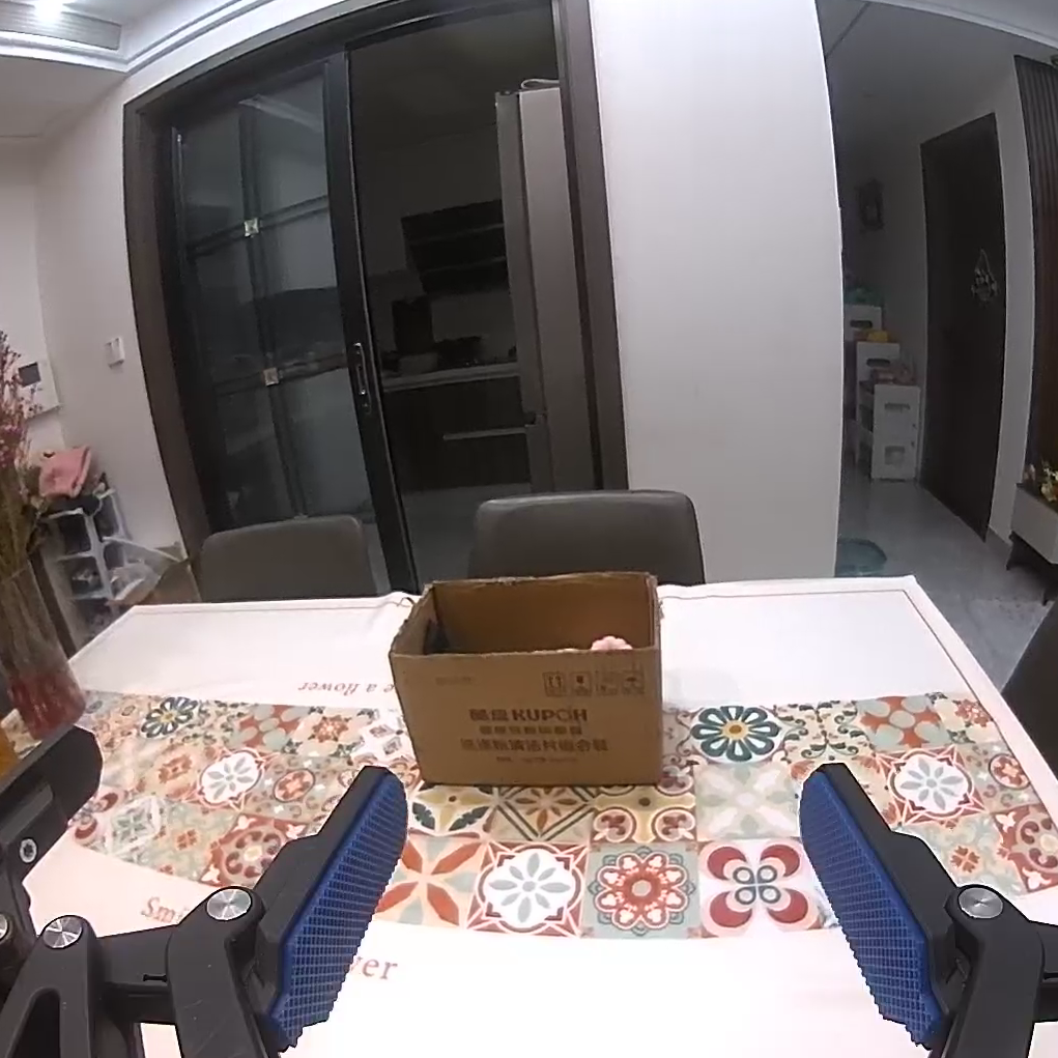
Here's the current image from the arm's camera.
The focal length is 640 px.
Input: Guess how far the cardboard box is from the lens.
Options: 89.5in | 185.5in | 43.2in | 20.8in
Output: 20.8in
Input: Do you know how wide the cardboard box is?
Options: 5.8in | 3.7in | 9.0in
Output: 9.0in
